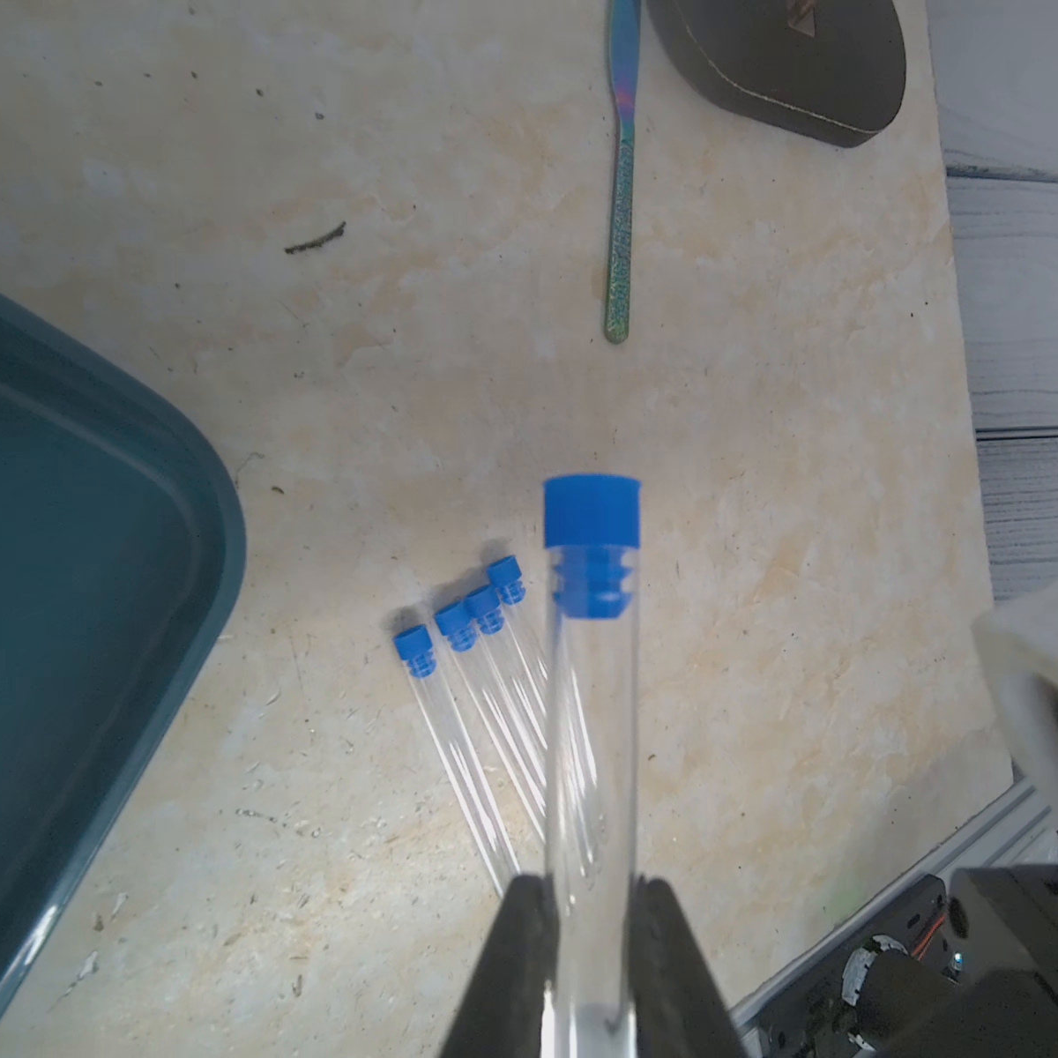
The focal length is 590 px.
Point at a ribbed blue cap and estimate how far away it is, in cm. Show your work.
Position in the image: (590, 501)
Opposite edges: (544, 511), (639, 511)
Size in the image = 639 - 544 = 95 px
Actual size ≈ 1.3 cm
Depth = focal length · actual size / size in the image = 590 · 1.3 / 95 = 8.1 cm
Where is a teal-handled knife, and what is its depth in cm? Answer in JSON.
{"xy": [619, 324], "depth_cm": 33.0}
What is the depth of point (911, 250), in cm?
47.6
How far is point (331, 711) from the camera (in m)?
0.258
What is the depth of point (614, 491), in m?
0.080
